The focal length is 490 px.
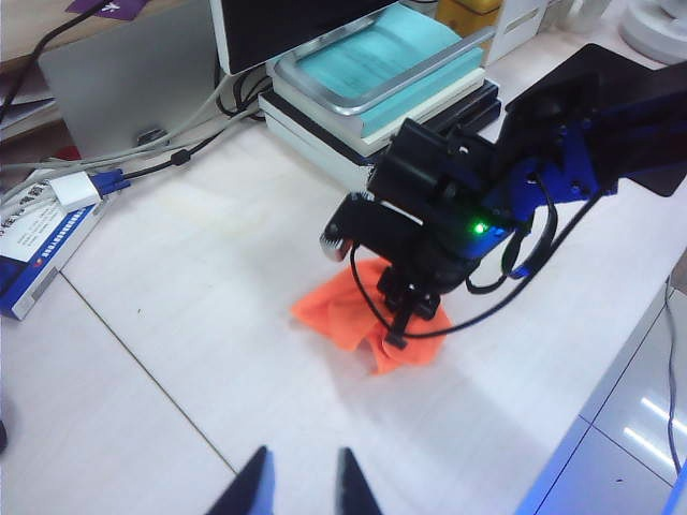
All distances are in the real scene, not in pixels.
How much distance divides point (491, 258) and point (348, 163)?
210 millimetres

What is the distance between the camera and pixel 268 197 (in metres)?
0.62

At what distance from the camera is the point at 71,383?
1.499 ft

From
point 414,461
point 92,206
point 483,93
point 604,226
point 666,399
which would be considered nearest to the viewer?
point 414,461

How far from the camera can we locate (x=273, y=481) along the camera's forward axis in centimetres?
41.6

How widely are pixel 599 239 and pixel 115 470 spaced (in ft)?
1.94

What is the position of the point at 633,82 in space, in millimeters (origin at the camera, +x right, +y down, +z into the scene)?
(158, -100, 275)

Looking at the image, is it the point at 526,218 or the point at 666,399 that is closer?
the point at 526,218

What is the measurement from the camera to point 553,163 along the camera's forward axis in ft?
0.94

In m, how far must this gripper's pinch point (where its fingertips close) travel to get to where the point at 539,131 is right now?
0.25

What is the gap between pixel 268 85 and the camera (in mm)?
694

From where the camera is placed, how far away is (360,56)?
2.154 ft

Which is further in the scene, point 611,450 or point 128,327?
point 611,450

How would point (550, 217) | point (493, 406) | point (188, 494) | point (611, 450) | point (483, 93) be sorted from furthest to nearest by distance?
1. point (611, 450)
2. point (483, 93)
3. point (493, 406)
4. point (188, 494)
5. point (550, 217)

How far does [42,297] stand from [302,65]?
407mm

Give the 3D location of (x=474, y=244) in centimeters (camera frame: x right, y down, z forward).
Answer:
(9.0, -1.1, 35.7)

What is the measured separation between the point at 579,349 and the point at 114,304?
493mm

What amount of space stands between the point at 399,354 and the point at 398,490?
0.12 metres

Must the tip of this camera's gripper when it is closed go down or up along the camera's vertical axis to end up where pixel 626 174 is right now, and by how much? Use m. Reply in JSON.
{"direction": "up", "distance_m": 0.086}

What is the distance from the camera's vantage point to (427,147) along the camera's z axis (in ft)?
1.10

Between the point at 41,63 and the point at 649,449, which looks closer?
the point at 41,63

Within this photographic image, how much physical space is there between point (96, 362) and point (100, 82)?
313 mm

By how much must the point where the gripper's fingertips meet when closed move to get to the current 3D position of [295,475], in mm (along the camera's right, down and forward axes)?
(-40, 150, 328)

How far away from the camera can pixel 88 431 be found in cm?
43.2

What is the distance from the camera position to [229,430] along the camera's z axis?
0.44 metres

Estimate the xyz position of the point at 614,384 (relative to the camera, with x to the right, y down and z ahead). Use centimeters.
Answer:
(71.1, 34.2, 133.1)

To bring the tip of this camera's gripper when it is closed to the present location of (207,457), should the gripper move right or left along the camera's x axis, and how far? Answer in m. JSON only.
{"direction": "left", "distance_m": 0.117}
